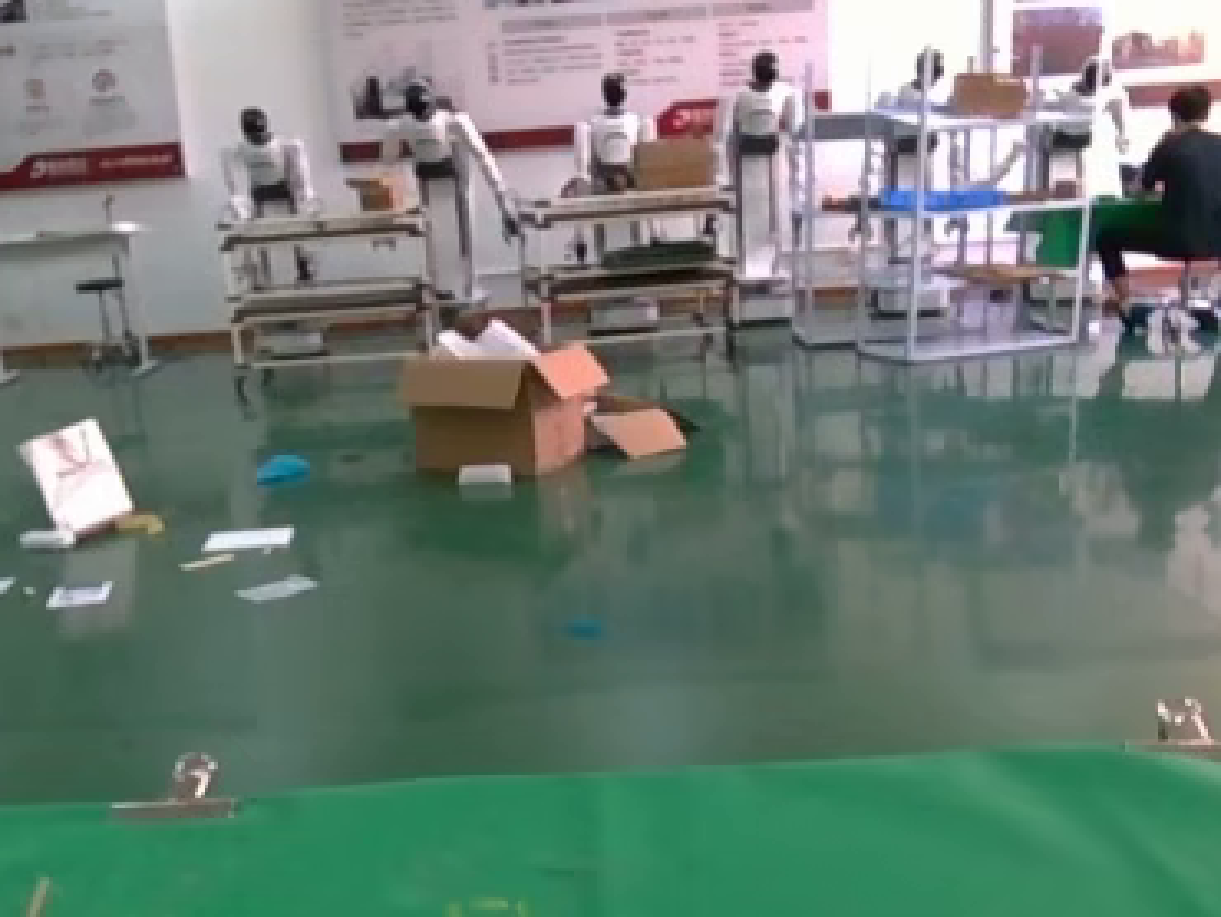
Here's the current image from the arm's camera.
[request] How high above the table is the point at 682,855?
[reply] It's 0 mm up.
